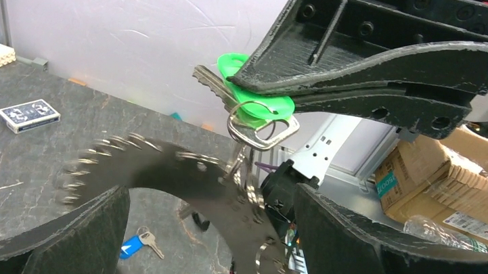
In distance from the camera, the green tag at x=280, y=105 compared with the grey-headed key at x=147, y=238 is closer.
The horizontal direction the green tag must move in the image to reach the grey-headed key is left.
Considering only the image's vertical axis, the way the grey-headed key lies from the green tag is down.
